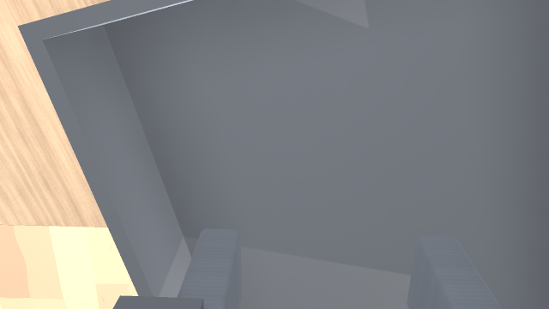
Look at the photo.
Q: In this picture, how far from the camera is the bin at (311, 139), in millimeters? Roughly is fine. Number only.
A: 213
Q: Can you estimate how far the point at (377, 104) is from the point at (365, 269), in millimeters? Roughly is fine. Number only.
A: 93
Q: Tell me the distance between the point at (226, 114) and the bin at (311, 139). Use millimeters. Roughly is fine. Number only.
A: 43
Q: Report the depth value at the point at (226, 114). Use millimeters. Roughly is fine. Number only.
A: 209
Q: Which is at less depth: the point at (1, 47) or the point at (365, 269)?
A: point at (1, 47)
